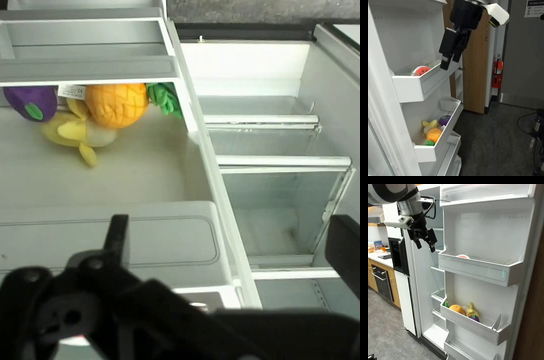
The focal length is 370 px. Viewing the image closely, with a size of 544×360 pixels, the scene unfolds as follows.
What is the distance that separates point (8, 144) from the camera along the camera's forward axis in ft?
2.120

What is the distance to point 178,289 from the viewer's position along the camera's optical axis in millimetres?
254

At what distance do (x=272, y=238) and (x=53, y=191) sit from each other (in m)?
0.948

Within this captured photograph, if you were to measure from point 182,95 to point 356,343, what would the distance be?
0.464m

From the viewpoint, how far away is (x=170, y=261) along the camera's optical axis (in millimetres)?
273

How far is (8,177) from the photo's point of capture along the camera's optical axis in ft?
1.913

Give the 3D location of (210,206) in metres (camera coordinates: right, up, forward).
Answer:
(0.026, -0.023, 0.319)

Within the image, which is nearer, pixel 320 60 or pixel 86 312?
pixel 86 312

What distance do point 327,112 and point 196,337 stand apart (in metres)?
1.248

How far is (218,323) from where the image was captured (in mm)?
83

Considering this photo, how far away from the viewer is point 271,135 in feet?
4.196

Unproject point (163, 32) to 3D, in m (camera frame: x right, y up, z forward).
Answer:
(-0.036, 0.307, 0.767)

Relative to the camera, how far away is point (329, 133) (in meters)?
1.186

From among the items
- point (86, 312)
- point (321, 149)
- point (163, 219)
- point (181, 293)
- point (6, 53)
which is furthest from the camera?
point (321, 149)

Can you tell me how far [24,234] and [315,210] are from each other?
107.6 centimetres

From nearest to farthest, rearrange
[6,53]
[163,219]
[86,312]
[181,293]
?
[86,312] → [181,293] → [163,219] → [6,53]

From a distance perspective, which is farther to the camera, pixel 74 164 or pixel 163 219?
pixel 74 164

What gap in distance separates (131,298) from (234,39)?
135.2cm

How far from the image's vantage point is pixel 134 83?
1.705 feet

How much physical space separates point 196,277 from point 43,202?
0.360m

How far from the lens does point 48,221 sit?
0.298 metres

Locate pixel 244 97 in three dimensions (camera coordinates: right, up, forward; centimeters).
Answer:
(24.1, 31.5, 142.4)
